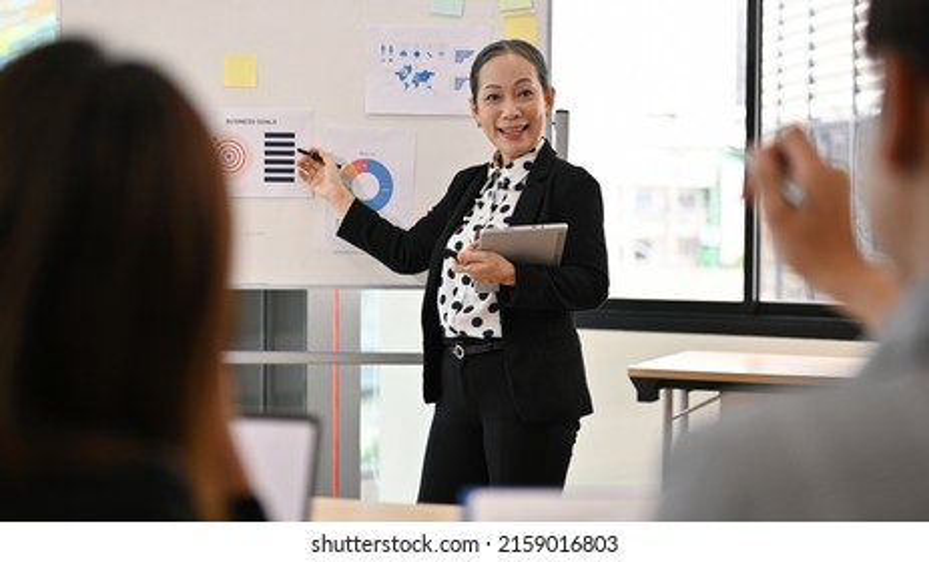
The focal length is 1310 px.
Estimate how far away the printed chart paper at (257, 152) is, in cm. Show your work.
Edges: (213, 123), (313, 123)
True size ≈ 25.8 cm
Size in pixels = 313 - 213 = 100 px
Distance = focal length * true size / size in pixels = 1310 * 25.8 / 100 = 338.0 cm
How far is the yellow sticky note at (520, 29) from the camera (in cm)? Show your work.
Edges: (502, 27), (537, 27)
True size ≈ 9.0 cm
Size in pixels = 537 - 502 = 35 px
Distance = focal length * true size / size in pixels = 1310 * 9.0 / 35 = 336.9 cm
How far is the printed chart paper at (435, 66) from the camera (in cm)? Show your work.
Edges: (368, 39), (491, 40)
True size ≈ 31.9 cm
Size in pixels = sqrt((491 - 368)^2 + (40 - 39)^2) = 123 px
Distance = focal length * true size / size in pixels = 1310 * 31.9 / 123 = 339.7 cm
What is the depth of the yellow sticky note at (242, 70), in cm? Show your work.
Edges: (240, 53), (240, 88)
True size ≈ 9.1 cm
Size in pixels = 88 - 53 = 35 px
Distance = focal length * true size / size in pixels = 1310 * 9.1 / 35 = 340.6 cm
